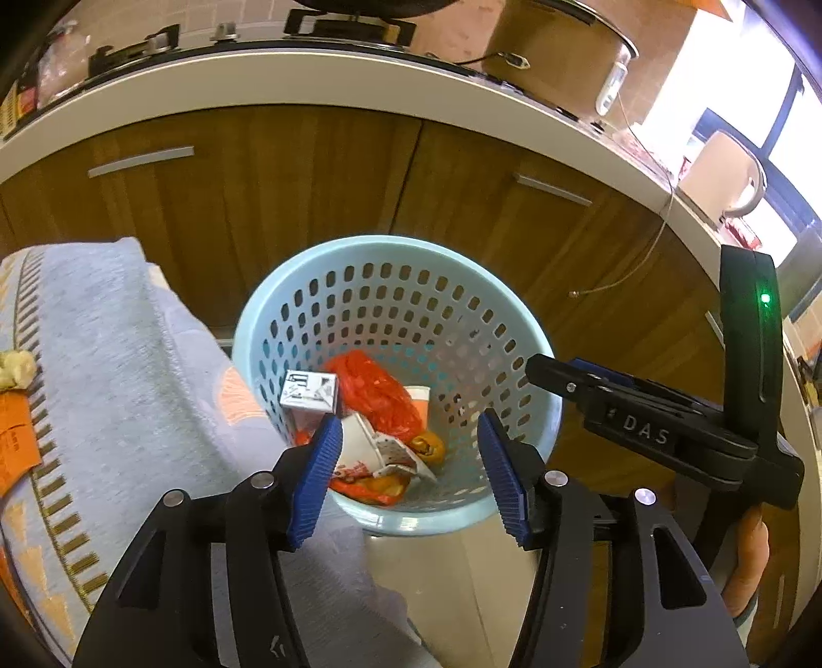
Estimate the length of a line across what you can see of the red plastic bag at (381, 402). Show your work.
Actual size ≈ 13.4 cm
Endpoints: (332, 359), (418, 434)
Size in pixels = √((418 − 332)² + (434 − 359)²) = 114 px
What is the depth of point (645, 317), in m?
0.453
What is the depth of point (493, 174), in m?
0.319
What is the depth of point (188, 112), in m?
0.173
